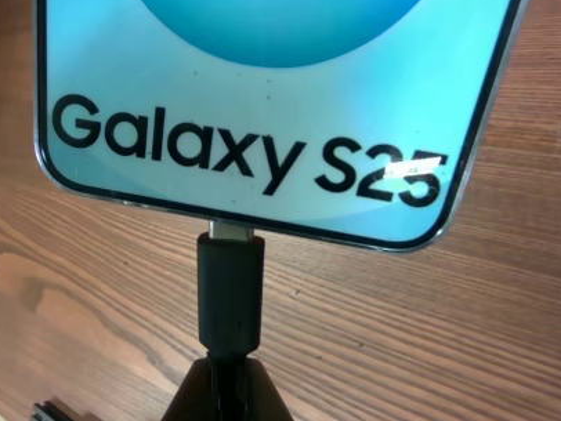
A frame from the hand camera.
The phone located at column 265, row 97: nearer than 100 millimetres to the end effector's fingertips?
Yes
